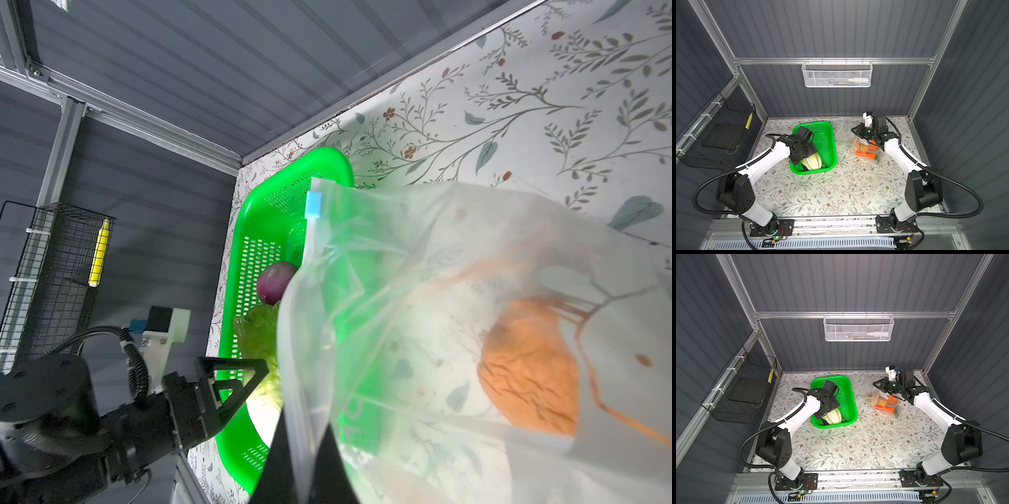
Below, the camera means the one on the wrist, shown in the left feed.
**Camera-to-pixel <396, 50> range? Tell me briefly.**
Approximately 16.3 inches.

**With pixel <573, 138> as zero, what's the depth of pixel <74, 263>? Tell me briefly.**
Just about 10.9 inches.

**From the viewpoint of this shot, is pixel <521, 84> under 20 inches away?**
yep

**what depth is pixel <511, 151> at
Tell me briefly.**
It's about 11.3 inches away.

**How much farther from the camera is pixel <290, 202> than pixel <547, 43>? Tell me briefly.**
It's 6.6 inches deeper.

